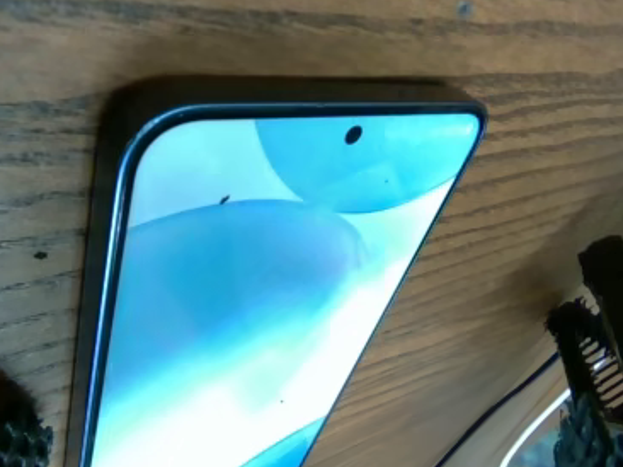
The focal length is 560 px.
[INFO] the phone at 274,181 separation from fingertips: 43 mm
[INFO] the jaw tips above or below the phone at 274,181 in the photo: below
